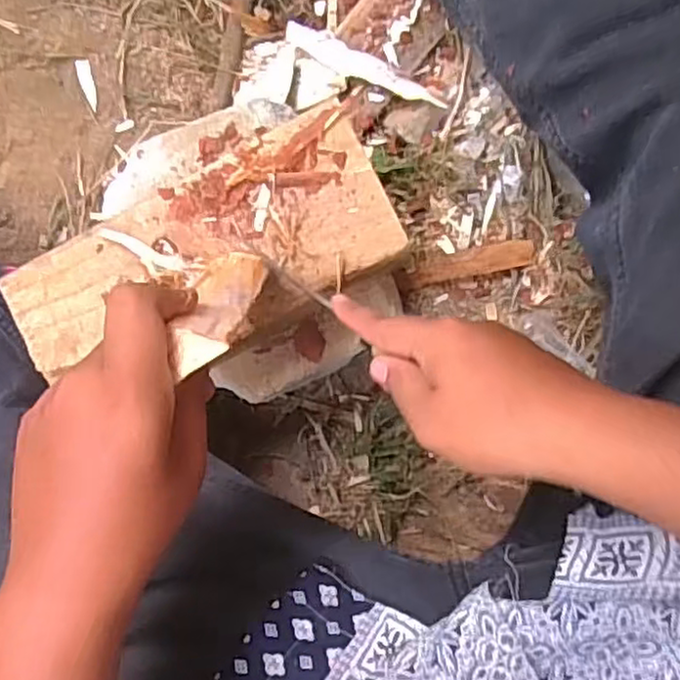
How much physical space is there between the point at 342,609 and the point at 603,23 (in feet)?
1.200

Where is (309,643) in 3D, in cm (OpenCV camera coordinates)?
(-1.7, 16.7, 38.4)

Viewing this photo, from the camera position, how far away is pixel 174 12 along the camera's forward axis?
0.618 m

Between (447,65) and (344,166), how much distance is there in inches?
7.59

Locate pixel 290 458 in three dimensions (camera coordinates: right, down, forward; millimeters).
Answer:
(-43, 103, 607)

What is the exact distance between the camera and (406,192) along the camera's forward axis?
601 millimetres

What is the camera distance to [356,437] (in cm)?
59.2

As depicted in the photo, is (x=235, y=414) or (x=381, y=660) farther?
(x=235, y=414)

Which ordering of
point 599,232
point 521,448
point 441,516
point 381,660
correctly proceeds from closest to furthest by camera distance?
point 521,448 → point 381,660 → point 599,232 → point 441,516

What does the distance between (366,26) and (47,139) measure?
296 millimetres

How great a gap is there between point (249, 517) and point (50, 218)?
13.51 inches

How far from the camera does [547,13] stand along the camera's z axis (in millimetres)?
423

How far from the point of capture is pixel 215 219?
1.561 ft

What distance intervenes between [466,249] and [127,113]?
0.322m

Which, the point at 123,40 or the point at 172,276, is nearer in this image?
the point at 172,276

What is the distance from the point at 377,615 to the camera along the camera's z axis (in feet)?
1.270

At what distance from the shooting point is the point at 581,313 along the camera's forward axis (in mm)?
575

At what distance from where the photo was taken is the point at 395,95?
0.595 metres

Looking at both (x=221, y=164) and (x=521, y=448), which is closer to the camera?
(x=521, y=448)

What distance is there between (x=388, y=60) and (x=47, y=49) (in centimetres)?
29.5

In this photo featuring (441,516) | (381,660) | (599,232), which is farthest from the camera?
(441,516)

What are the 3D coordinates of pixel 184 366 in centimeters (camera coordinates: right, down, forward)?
(-7.0, 1.2, 31.2)

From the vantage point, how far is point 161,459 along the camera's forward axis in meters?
0.309
